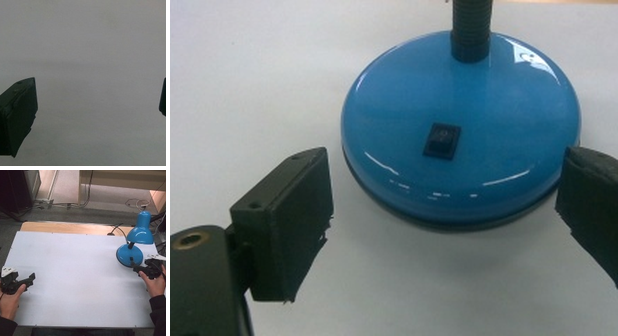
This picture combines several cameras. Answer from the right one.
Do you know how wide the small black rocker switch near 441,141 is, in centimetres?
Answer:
1.5 cm
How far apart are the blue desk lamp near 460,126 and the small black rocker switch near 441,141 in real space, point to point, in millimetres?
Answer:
15 mm
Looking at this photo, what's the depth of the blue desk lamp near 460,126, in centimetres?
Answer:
16.4 cm
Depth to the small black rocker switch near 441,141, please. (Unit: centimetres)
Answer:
15.7 cm
